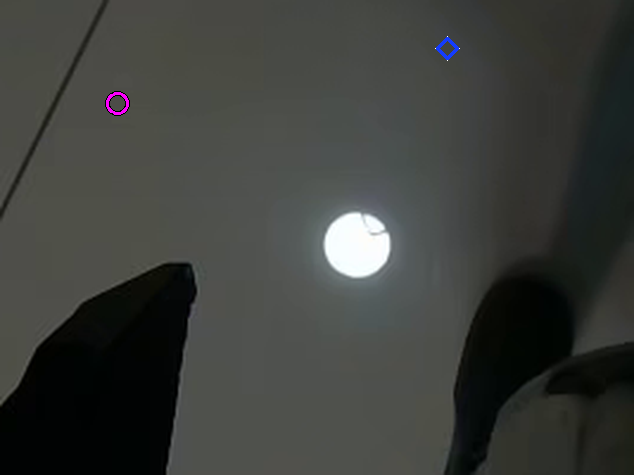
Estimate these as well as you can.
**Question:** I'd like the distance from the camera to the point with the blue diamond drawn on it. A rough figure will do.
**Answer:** The depth at the point with the blue diamond drawn on it is 57 cm.

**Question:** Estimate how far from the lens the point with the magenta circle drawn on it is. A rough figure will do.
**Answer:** The point with the magenta circle drawn on it lies at roughly 61 cm from the camera.

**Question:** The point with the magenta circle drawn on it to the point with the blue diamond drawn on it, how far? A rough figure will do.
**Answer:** Straight-line distance, the point with the magenta circle drawn on it to the point with the blue diamond drawn on it: 20 cm.

